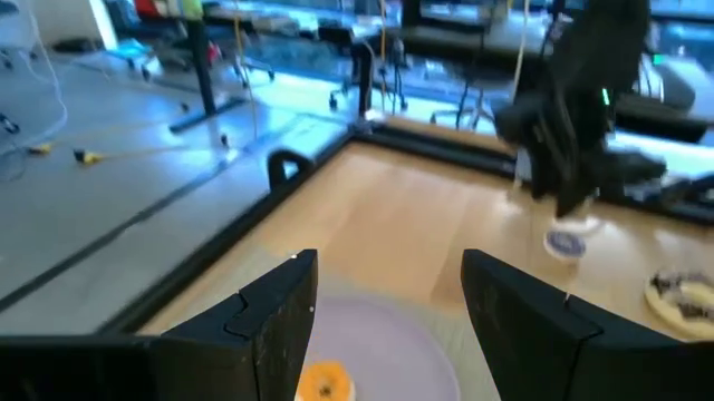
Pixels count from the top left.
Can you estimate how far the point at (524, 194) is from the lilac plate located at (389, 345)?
approx 0.375 metres
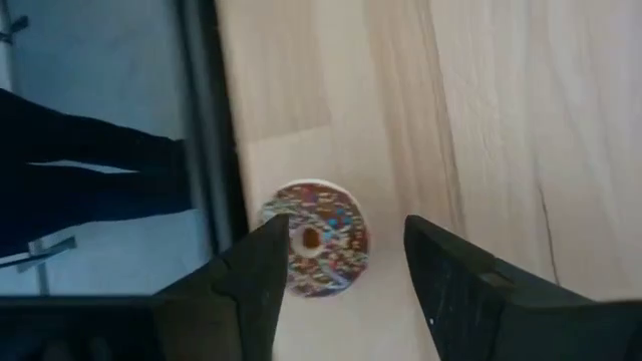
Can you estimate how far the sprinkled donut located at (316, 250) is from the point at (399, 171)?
approx 0.046 metres
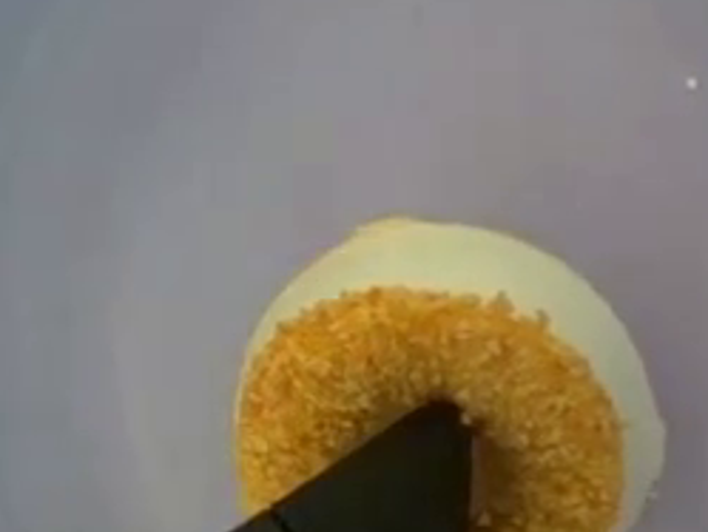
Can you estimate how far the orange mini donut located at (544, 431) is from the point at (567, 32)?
approx 0.065 metres
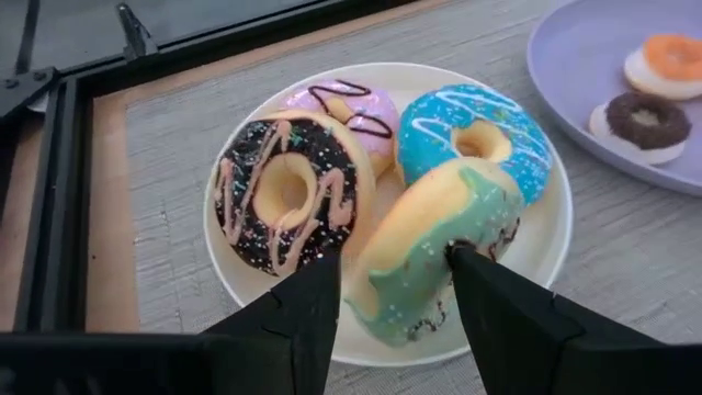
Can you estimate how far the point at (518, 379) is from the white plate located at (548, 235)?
approx 0.125 metres
